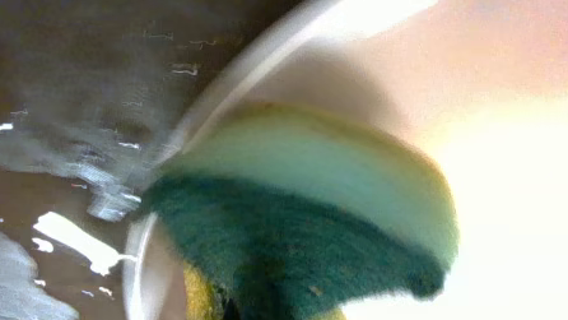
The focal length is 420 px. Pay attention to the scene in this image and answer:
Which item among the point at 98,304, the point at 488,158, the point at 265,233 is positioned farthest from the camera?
the point at 98,304

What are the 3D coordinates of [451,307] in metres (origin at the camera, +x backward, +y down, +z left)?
(-0.131, 0.047, -0.053)

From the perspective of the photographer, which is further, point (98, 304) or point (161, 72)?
point (98, 304)

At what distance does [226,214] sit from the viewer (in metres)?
0.079

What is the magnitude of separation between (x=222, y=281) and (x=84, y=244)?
0.062m

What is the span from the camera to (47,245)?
11.7cm

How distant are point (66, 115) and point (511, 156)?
0.109 m

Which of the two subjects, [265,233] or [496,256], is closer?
[265,233]

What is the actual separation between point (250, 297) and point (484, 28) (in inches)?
2.88

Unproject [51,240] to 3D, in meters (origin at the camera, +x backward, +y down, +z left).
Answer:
(-0.116, 0.023, 0.067)

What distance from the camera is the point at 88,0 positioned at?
8.5 cm

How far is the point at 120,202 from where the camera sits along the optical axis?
0.358ft

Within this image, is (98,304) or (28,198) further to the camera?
(98,304)

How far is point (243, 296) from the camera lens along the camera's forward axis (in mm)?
74

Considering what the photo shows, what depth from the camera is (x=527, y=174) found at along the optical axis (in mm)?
108

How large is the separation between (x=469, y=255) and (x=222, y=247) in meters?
0.079

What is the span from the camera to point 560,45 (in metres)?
0.092

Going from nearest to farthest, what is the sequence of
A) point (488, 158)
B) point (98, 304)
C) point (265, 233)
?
point (265, 233), point (488, 158), point (98, 304)

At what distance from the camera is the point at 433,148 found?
10.3 centimetres

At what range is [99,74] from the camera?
0.303ft

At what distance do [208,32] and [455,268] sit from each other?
0.095 meters

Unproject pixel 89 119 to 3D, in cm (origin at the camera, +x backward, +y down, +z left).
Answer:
(-9.7, -1.0, 4.7)

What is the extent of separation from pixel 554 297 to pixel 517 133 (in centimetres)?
6.2
